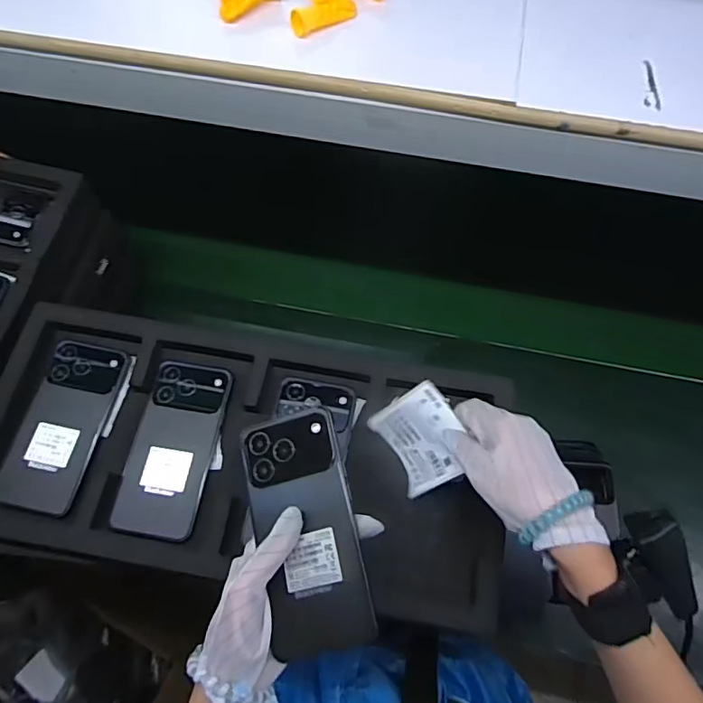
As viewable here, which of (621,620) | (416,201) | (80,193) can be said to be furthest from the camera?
(416,201)

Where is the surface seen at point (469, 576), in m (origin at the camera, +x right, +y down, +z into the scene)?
(0.099, 0.190, 0.442)

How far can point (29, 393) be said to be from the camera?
506 mm

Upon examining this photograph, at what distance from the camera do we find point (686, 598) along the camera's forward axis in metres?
0.368

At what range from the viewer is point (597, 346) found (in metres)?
0.828

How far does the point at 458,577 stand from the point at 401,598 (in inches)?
2.02

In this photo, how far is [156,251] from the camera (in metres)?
0.805

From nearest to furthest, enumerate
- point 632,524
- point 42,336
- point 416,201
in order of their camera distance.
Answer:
point 632,524
point 42,336
point 416,201

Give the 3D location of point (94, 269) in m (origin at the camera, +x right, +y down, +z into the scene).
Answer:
(-0.340, -0.108, 0.696)

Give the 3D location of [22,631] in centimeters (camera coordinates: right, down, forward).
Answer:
(-55.1, 46.8, 88.0)

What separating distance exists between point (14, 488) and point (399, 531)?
35.2cm

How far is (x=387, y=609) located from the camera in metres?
0.427

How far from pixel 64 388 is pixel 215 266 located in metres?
0.406

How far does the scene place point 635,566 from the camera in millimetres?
360

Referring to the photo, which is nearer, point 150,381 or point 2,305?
point 150,381

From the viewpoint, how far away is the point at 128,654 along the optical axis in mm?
949

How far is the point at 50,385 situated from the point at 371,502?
0.330 metres

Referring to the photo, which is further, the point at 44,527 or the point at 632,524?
the point at 44,527

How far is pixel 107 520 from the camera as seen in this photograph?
466 mm

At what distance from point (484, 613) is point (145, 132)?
2.399 feet

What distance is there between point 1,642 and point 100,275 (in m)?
0.646

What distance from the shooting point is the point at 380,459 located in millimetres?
486

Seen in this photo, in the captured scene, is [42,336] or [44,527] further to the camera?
[42,336]
